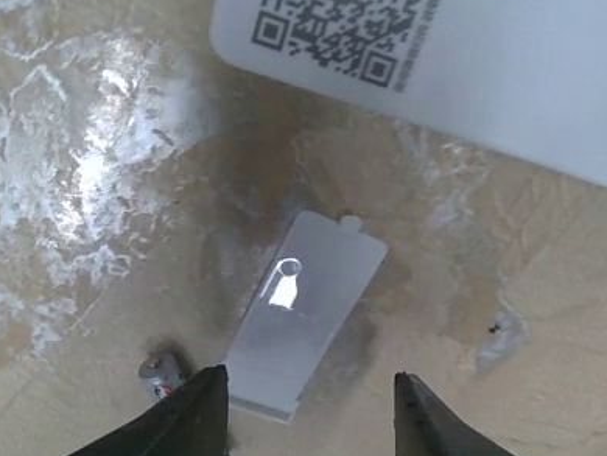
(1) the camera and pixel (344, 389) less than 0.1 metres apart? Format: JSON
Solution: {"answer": false}
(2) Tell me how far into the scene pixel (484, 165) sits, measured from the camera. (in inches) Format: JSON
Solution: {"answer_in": 5.5}
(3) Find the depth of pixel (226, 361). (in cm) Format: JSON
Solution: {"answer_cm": 16.3}
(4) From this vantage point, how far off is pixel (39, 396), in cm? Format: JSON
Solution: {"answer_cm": 16.5}
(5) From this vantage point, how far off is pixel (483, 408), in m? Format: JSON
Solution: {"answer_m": 0.174}
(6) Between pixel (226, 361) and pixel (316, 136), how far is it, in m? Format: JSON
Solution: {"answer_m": 0.067}
